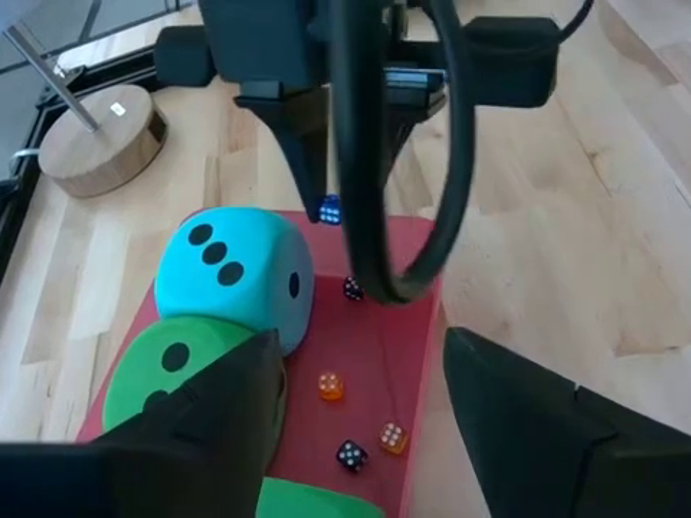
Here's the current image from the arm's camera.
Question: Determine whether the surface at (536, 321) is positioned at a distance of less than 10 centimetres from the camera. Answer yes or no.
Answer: No.

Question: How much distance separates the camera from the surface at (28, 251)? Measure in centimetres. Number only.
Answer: 45.3

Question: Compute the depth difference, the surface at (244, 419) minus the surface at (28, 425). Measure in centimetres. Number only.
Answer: -27.0

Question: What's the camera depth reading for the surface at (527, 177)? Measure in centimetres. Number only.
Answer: 36.2

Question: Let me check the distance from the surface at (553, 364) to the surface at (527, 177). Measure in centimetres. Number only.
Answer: 14.9

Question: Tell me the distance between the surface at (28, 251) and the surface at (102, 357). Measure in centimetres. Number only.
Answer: 18.0

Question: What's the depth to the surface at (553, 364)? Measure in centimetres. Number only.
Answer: 28.3

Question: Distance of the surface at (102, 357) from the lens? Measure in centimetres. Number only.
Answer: 36.1

